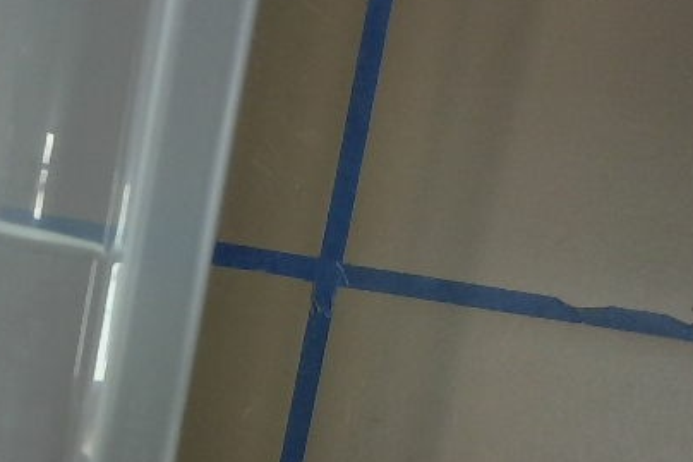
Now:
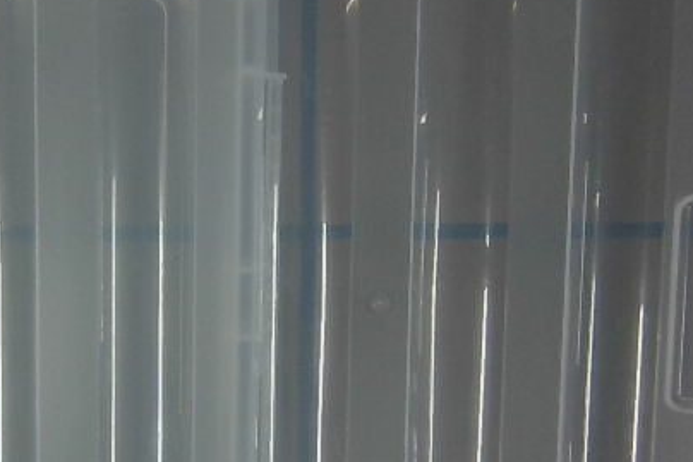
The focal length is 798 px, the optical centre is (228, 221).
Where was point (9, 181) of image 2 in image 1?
out of view
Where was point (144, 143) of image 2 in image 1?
out of view
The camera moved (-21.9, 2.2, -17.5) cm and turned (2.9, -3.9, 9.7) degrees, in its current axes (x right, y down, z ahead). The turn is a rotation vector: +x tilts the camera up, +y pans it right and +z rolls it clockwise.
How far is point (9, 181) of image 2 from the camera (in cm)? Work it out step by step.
Same point in image 1: out of view, so can't triangulate
Estimated depth ≈ 47.3 cm
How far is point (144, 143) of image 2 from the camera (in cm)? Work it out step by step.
Same point in image 1: out of view, so can't triangulate
Estimated depth ≈ 47.5 cm
